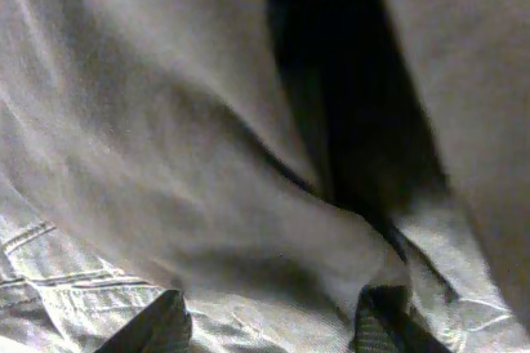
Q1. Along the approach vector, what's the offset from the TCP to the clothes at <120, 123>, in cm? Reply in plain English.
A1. The forward offset of the clothes at <120, 123> from the gripper's fingertips along the approach axis is 2cm.

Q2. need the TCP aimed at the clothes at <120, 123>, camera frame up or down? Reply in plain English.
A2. To point straight at the clothes at <120, 123>, the robot's hand shifts in its camera picture up.

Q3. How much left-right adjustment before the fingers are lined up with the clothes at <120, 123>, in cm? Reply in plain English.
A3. In the left-right direction, the clothes at <120, 123> are displaced from the claw by 4cm left.

